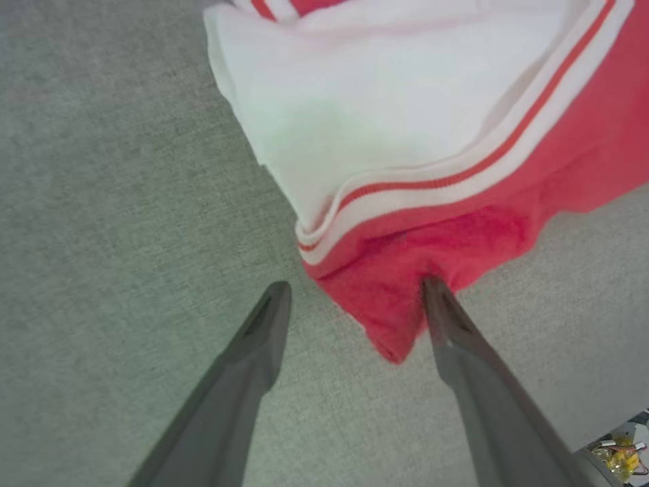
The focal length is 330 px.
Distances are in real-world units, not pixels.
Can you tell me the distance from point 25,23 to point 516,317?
223mm

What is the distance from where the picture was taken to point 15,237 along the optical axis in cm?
12.4

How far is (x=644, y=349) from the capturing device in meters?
0.173

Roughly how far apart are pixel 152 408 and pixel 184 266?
0.200ft

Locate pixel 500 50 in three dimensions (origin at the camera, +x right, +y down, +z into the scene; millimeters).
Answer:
(59, -65, 103)

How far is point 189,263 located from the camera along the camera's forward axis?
0.129 m

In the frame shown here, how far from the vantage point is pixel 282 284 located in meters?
0.103

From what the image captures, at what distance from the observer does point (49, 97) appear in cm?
11.7

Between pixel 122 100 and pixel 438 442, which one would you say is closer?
pixel 122 100

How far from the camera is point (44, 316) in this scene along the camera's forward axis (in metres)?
0.129

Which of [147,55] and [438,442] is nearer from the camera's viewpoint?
[147,55]

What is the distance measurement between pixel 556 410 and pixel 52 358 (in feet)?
0.798

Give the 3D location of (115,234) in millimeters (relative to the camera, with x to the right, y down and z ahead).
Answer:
(-74, -3, 126)

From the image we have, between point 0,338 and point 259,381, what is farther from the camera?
point 0,338

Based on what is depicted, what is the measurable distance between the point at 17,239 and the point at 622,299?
271mm

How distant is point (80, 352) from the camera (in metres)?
0.133

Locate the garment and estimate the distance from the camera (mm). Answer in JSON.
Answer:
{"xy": [640, 101], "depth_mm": 121}

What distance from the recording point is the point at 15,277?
12.6 centimetres
